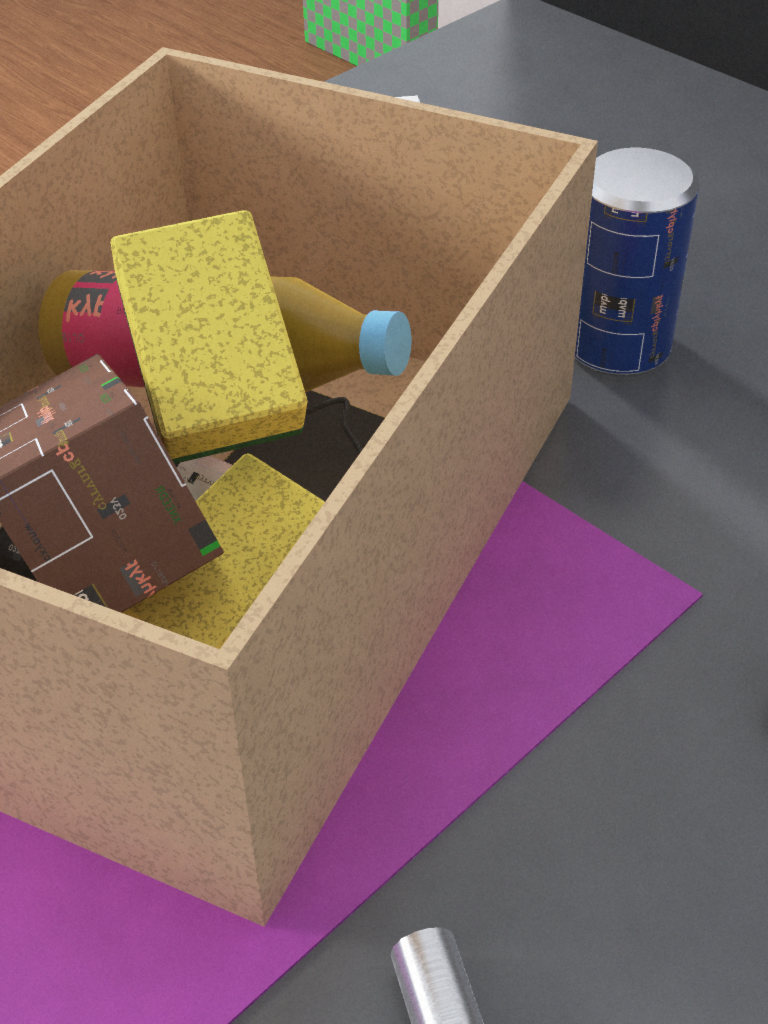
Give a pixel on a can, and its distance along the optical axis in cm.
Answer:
[635, 260], 77.4 cm

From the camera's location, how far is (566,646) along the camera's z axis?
2.238 feet

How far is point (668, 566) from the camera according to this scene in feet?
2.373

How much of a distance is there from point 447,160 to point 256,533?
257 mm

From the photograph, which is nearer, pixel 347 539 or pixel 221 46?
pixel 347 539

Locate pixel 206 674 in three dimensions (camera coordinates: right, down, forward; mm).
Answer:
(-60, 55, 464)

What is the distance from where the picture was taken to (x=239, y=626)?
0.470 meters

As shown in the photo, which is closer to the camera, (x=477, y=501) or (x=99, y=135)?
(x=477, y=501)

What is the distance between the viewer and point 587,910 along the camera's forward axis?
581 mm

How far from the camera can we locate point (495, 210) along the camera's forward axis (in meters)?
0.747

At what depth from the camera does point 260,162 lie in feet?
2.613

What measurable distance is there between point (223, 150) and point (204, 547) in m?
0.339

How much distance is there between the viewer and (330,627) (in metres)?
0.540

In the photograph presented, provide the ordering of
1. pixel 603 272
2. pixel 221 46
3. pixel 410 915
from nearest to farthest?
pixel 410 915 → pixel 603 272 → pixel 221 46

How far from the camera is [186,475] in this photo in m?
0.684

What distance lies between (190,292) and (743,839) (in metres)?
0.342

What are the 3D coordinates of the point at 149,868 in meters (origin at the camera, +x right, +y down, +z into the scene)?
(-0.100, 0.153, 0.587)

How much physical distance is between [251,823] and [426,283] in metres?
0.383

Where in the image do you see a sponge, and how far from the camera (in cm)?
[209, 336], 59.2 cm
